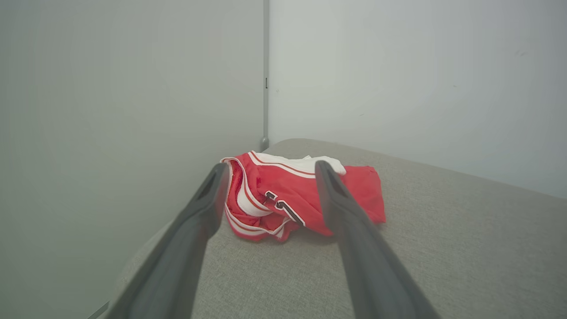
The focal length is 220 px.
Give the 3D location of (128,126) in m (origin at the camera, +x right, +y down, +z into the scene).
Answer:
(-0.298, -0.052, 0.417)

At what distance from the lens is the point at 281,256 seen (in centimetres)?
25.6

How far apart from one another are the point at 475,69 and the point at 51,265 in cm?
97.0

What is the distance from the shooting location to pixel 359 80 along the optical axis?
2.105 feet

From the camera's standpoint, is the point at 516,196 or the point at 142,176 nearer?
the point at 516,196

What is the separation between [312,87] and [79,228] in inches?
26.73

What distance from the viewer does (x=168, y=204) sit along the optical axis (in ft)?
1.770

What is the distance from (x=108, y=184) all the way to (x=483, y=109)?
2.846 ft

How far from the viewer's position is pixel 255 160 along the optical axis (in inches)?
15.28

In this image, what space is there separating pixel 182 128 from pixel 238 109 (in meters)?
0.206

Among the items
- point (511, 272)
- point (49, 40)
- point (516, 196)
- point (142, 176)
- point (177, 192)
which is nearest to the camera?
point (511, 272)

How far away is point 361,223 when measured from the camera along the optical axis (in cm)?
6.8

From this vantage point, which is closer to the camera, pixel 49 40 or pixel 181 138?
pixel 49 40

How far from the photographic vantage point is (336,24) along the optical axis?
61.5 centimetres

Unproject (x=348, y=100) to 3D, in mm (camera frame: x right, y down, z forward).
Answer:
(210, -163, 678)

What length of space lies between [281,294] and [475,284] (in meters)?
0.207

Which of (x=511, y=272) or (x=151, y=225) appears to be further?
(x=151, y=225)

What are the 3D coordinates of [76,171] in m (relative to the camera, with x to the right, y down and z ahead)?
(-0.352, 0.032, 0.358)

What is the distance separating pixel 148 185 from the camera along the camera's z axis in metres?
0.481

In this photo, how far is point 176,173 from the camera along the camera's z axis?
0.539 m

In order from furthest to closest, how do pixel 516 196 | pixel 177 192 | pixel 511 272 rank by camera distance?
pixel 177 192 > pixel 516 196 > pixel 511 272

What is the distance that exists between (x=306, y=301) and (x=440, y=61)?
0.625m

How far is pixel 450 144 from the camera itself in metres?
0.587
